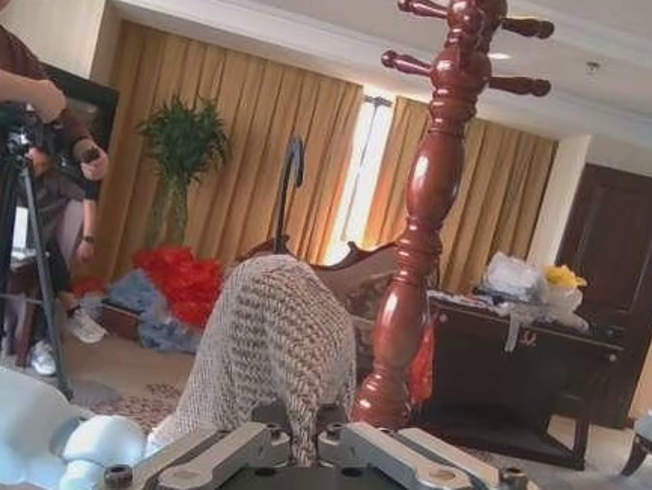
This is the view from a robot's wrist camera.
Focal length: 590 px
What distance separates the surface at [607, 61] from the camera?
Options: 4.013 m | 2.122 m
4.013 m
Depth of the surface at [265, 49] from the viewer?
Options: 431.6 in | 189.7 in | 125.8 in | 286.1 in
189.7 in
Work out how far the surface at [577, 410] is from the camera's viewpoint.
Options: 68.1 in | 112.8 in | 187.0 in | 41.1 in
187.0 in
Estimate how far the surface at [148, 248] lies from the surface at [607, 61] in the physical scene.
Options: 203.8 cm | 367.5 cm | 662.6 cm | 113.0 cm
367.5 cm
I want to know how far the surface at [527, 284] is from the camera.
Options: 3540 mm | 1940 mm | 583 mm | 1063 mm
3540 mm
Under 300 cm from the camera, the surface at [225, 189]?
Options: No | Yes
No
